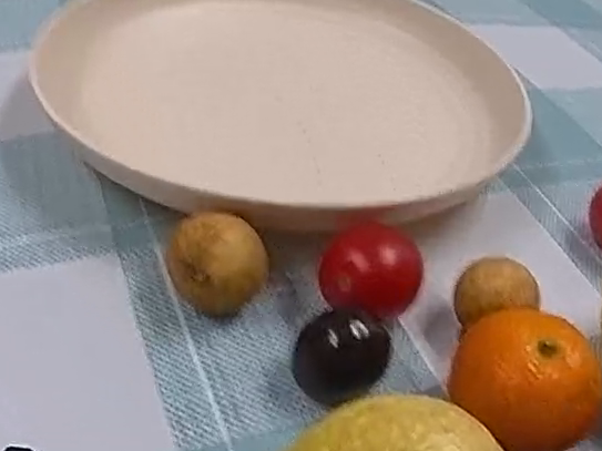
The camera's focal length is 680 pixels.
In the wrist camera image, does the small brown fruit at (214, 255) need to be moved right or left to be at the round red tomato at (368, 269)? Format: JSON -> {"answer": "right"}
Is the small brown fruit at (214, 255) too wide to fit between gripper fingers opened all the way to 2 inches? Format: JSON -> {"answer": false}
